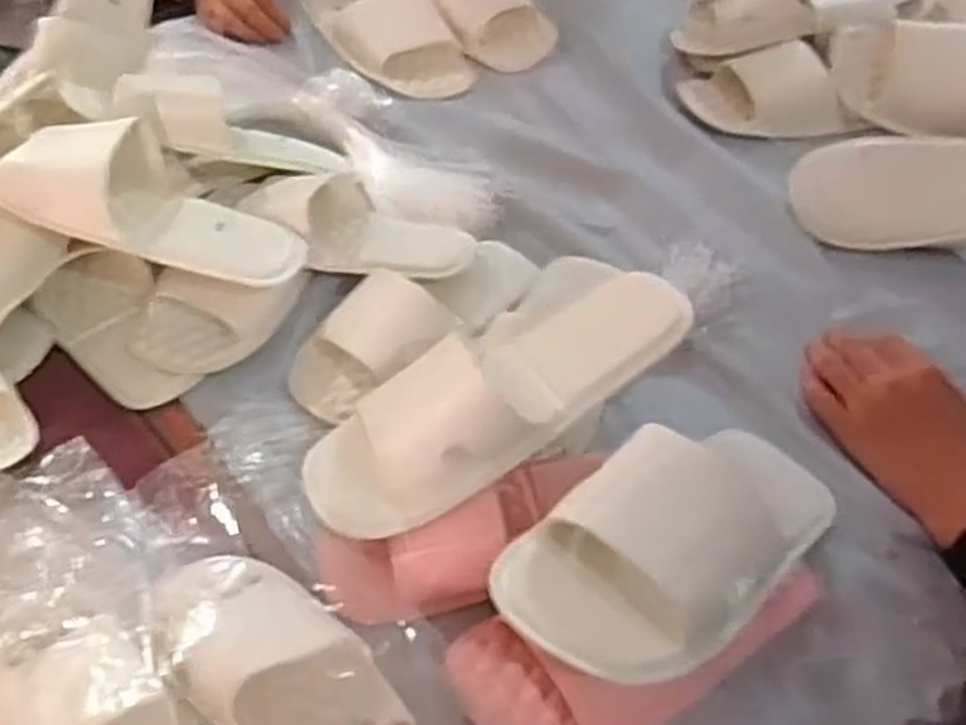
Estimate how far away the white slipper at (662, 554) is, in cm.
54.0
